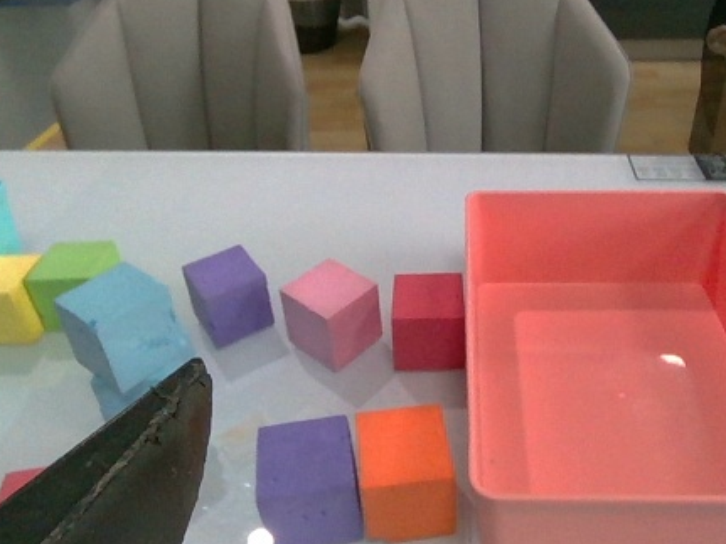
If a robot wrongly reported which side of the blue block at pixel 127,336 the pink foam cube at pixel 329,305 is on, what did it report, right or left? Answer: left
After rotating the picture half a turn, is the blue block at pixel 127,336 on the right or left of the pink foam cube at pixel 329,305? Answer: right
